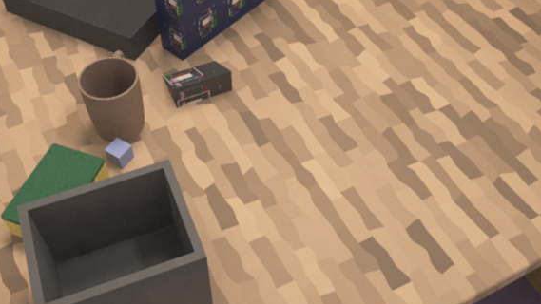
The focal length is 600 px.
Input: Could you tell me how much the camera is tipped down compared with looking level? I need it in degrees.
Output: around 53 degrees
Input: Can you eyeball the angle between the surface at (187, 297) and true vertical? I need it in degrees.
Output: around 0 degrees
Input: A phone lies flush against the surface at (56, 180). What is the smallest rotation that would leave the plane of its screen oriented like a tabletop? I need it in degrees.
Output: around 0 degrees
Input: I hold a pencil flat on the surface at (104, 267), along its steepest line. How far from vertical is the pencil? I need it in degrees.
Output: around 90 degrees
